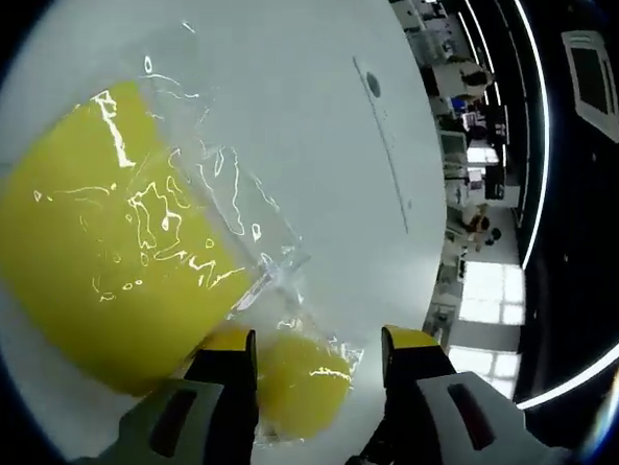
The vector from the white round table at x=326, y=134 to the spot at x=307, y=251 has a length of 0.096m.
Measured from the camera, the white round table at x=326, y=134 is 0.170m away.
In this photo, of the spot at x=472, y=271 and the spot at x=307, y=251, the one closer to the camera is the spot at x=307, y=251.
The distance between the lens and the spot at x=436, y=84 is 1.706m.
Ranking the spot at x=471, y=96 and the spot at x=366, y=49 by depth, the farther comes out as the spot at x=471, y=96.
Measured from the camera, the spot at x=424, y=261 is 0.493m away.
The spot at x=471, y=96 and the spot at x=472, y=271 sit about 4.185m from each other.
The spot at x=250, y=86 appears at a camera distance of 0.111m.
